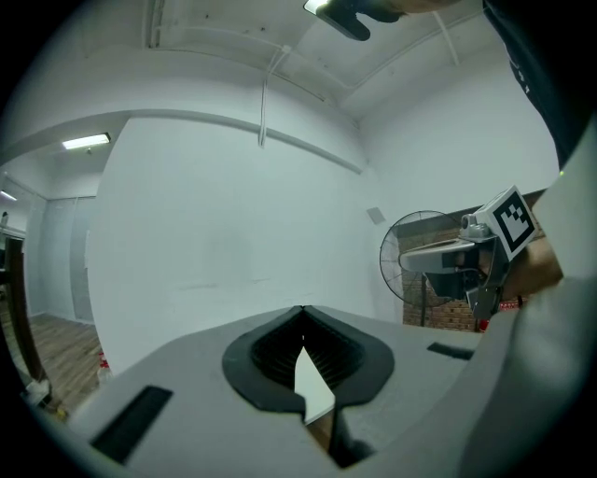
What's the straight distance from the fan at 411,233 over to point 188,160, in centimetres? Answer: 220.4 centimeters
What's the straight distance from point 409,123 over to point 270,308, in centimetres? Answer: 253.5 centimeters
What's the straight distance from point 307,243 over to point 402,207, in centimetres? Answer: 126.8 centimeters
What's the straight distance from point 285,142 over to point 334,129, in centimetres? Answer: 84.5 centimeters
